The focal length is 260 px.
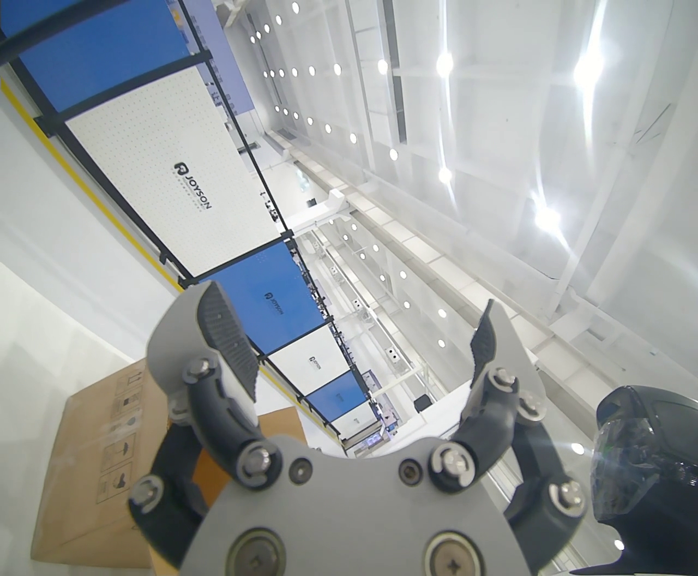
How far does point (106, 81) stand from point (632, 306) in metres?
6.75

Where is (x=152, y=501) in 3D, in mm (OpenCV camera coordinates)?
(-53, 56, 63)

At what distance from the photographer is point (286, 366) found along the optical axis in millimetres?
3817

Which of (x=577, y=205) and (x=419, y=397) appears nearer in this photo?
(x=577, y=205)

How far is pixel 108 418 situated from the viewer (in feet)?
1.13

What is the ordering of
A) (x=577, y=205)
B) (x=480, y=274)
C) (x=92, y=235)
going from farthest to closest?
(x=480, y=274) → (x=577, y=205) → (x=92, y=235)

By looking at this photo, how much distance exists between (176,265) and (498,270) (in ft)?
19.50

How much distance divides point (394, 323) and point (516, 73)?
6.07m

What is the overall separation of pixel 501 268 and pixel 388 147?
4.17 meters

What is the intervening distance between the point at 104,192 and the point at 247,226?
1066mm

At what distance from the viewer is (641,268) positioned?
360.2 centimetres

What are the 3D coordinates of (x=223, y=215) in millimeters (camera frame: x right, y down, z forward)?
(-1196, -651, 2302)

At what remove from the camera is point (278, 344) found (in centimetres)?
349.8

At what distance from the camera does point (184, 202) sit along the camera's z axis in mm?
2116

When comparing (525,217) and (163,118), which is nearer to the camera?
(163,118)

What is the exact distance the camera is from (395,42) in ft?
16.67

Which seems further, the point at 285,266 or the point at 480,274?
the point at 480,274

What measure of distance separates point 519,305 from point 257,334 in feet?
18.08

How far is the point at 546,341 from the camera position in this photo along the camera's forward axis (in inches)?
209.00

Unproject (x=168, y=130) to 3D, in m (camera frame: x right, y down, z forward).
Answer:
(-1.370, -1.142, 1.803)

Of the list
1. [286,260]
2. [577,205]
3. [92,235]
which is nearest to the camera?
[92,235]

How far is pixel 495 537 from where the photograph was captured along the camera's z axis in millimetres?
50

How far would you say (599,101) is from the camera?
309.7 cm
